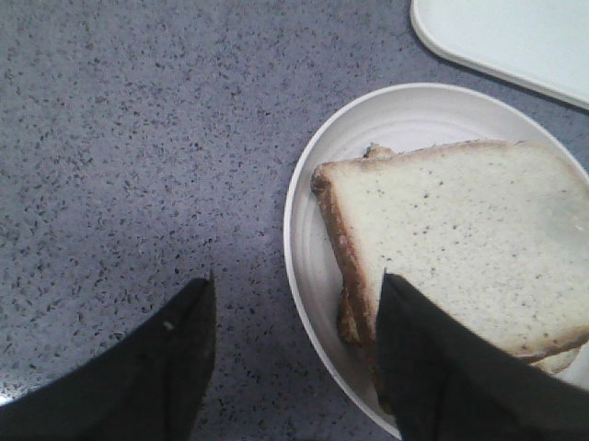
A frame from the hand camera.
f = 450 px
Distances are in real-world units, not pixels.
1. What distance is there between the point at (x=55, y=142) and the point at (x=150, y=234)?
~66 mm
2. What distance is there between the point at (x=59, y=50) and the point at (x=177, y=321)?
~211 mm
3. What distance is there between the point at (x=164, y=175) and the point at (x=232, y=99)?
~60 mm
4. How far back from the lens is the point at (x=55, y=142)?
Looks like 226 mm.
5. Which is closer: the point at (x=232, y=99), the point at (x=150, y=234)?
the point at (x=150, y=234)
6. what is distance of the point at (x=59, y=50) to the camera
About 243 mm from the camera.
